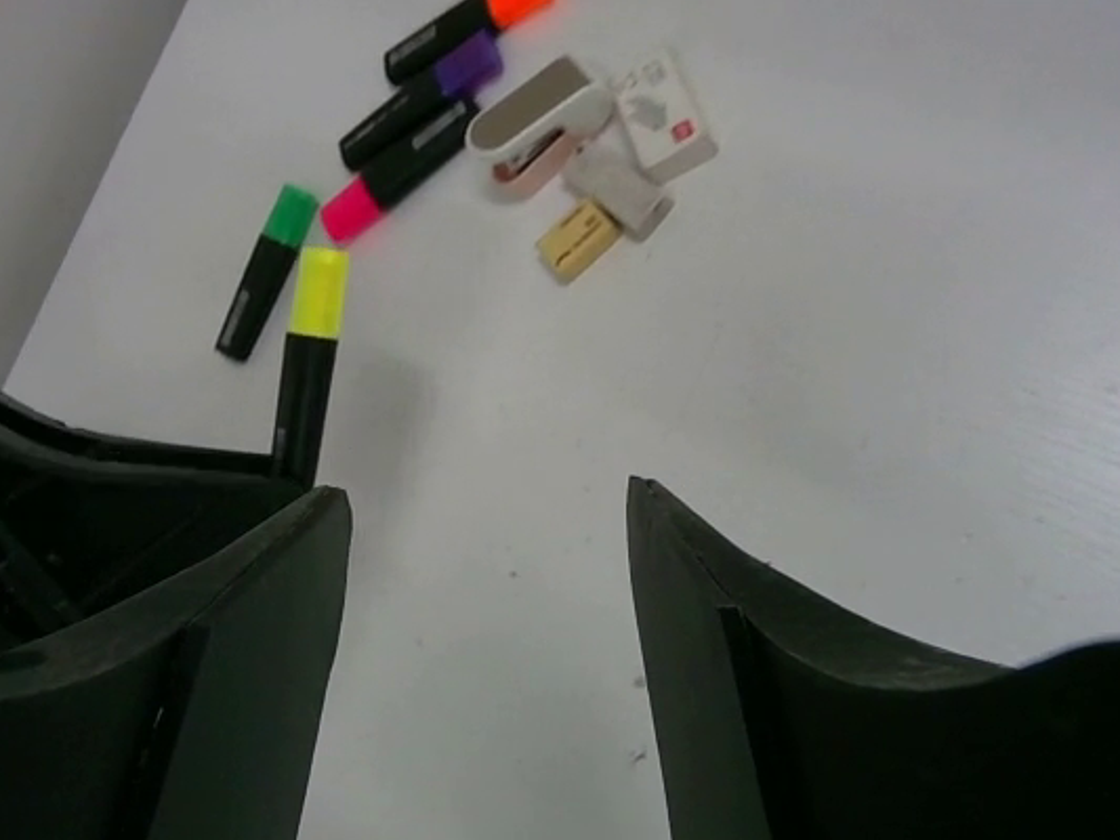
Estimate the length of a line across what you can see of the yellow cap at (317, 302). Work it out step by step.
True size: about 3.2 cm
Endpoints: (313, 334), (326, 247)
Apparent size = sqrt((326 - 313)^2 + (334 - 247)^2) = 88 px
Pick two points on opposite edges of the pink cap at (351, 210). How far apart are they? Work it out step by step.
True size: about 3.0 cm
Endpoints: (327, 229), (370, 196)
Apparent size = sqrt((370 - 327)^2 + (229 - 196)^2) = 54 px
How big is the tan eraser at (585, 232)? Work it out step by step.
True size: about 3.4 cm
Endpoints: (549, 265), (607, 214)
Apparent size = sqrt((607 - 549)^2 + (265 - 214)^2) = 77 px
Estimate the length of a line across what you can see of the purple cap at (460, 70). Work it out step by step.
True size: about 3.4 cm
Endpoints: (440, 84), (497, 48)
Apparent size = sqrt((497 - 440)^2 + (84 - 48)^2) = 67 px
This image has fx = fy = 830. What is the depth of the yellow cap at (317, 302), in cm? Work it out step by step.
Depth = focal length * true size / apparent size = 830 * 3.2 / 88 = 30.2 cm
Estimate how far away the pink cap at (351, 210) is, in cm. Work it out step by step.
Depth = focal length * true size / apparent size = 830 * 3.0 / 54 = 46.1 cm
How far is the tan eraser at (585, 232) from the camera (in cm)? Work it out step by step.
Depth = focal length * true size / apparent size = 830 * 3.4 / 77 = 36.6 cm
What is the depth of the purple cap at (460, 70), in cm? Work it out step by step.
Depth = focal length * true size / apparent size = 830 * 3.4 / 67 = 42.1 cm
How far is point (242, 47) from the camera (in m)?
0.558
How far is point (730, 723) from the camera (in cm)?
7.9
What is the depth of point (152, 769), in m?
0.070
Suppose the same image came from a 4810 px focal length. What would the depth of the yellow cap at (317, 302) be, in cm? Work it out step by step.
Depth = focal length * true size / apparent size = 4810 * 3.2 / 88 = 174.9 cm
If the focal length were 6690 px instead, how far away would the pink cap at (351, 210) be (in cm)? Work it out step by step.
Depth = focal length * true size / apparent size = 6690 * 3.0 / 54 = 371.7 cm
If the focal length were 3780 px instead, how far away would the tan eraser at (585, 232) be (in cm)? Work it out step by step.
Depth = focal length * true size / apparent size = 3780 * 3.4 / 77 = 166.9 cm
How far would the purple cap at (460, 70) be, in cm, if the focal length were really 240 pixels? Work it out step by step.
Depth = focal length * true size / apparent size = 240 * 3.4 / 67 = 12.2 cm
